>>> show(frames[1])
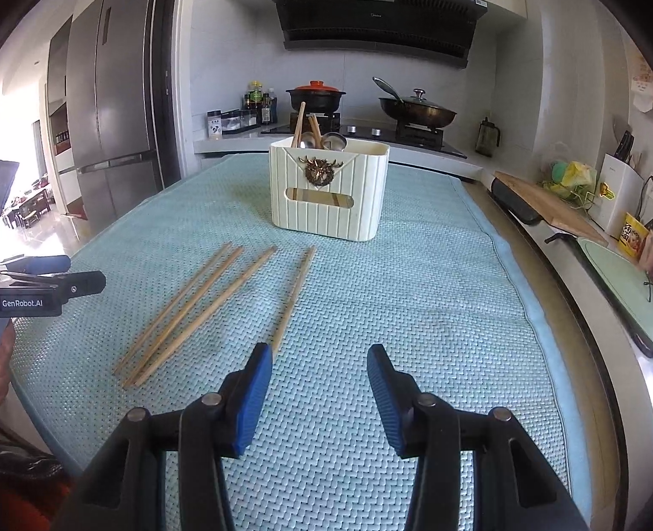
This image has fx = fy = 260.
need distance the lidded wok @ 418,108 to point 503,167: 40.8 centimeters
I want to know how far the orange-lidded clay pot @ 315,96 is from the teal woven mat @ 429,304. 94.5 centimeters
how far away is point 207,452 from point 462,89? 149.4 centimeters
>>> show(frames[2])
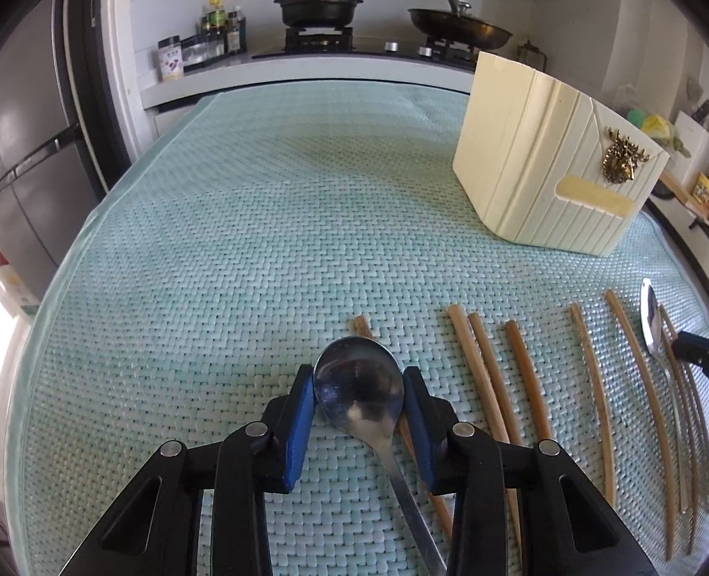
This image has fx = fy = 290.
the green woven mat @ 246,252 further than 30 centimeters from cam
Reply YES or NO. NO
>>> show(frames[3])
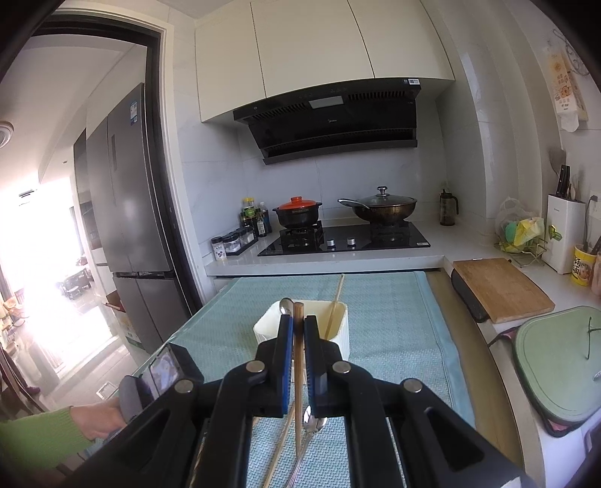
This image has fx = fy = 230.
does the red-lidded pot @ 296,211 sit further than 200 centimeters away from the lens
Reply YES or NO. NO
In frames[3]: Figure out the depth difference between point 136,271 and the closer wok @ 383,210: 27.0 centimeters
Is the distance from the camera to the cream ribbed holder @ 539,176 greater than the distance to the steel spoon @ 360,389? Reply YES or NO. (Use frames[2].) YES
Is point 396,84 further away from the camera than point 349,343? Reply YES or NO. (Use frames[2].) YES
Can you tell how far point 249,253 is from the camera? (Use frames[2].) 17.2 centimeters
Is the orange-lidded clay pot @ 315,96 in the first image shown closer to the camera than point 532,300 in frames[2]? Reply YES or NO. NO
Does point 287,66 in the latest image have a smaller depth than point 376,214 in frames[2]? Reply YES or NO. NO
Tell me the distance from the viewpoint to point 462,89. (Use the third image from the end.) 96.2 centimeters
